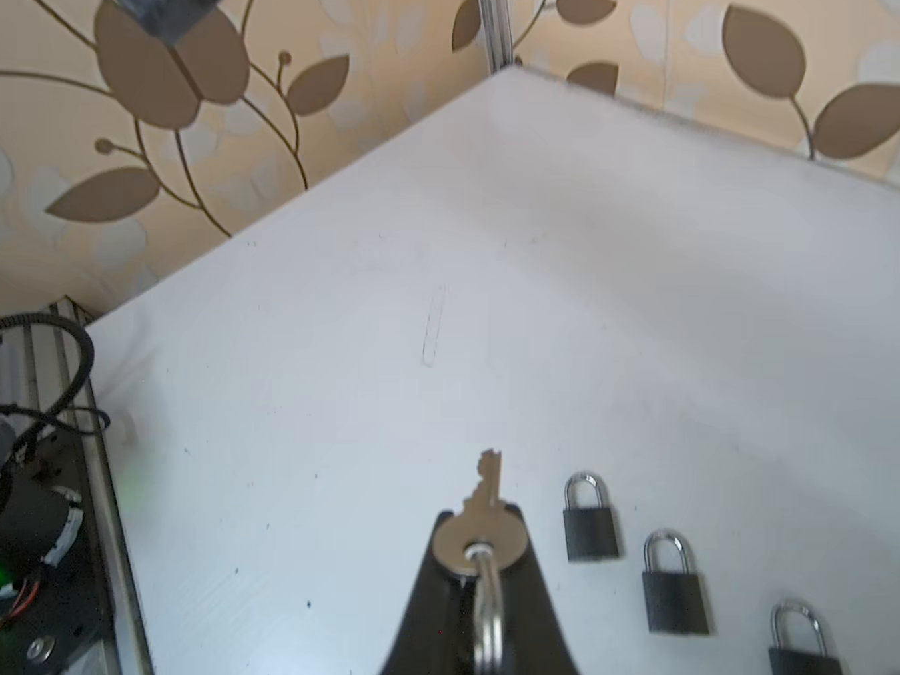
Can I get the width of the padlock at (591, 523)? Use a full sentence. The padlock at (591, 523) is approximately 32 millimetres in width.
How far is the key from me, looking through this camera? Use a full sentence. Measured from the camera, the key is 86 millimetres away.
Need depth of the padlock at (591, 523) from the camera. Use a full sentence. As far as I can tell, the padlock at (591, 523) is 295 millimetres from the camera.
